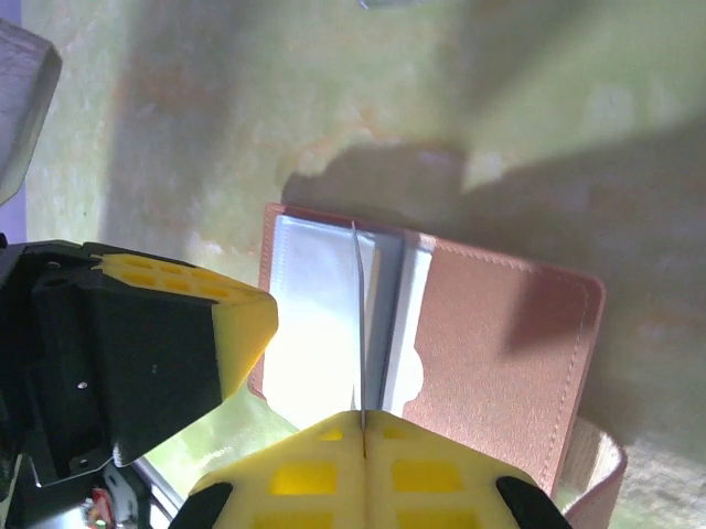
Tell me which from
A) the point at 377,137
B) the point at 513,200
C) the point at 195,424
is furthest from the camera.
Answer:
the point at 195,424

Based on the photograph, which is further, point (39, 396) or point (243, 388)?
point (243, 388)

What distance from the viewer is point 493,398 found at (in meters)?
0.137

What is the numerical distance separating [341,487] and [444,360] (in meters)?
0.093

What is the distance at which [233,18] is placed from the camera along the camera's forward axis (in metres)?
0.232

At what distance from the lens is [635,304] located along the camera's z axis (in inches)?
4.91

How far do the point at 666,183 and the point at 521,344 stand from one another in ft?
0.198

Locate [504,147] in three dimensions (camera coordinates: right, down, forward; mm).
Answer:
(50, -40, 145)

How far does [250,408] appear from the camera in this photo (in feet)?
0.814

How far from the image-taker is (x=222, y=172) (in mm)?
249

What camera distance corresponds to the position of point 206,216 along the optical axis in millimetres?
262

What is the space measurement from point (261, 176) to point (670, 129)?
0.574ft

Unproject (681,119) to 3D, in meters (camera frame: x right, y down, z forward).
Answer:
(0.088, -0.039, 0.115)

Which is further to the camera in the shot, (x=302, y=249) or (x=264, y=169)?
(x=264, y=169)

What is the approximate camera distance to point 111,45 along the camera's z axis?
0.329 meters

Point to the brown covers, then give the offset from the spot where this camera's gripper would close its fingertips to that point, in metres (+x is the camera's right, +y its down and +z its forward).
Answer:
(496, 342), offset (0.043, -0.012, 0.043)

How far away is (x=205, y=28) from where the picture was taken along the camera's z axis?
0.250 metres

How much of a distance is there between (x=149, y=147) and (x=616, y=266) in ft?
0.969
